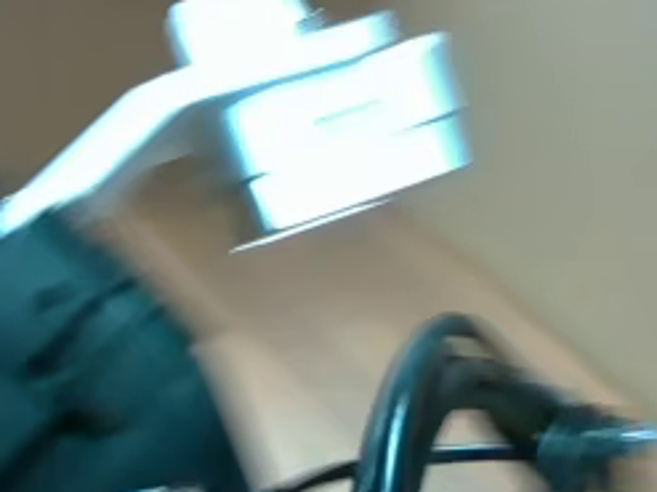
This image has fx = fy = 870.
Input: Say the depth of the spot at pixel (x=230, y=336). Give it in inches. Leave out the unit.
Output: 27.7
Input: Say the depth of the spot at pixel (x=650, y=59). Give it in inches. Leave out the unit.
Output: 26.2
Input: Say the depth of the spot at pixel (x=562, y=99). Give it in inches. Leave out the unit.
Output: 29.3
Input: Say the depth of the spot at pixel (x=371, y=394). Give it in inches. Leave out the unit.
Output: 26.3
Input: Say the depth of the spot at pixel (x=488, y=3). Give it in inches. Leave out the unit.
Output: 31.8
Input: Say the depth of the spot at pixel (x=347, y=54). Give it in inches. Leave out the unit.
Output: 6.1
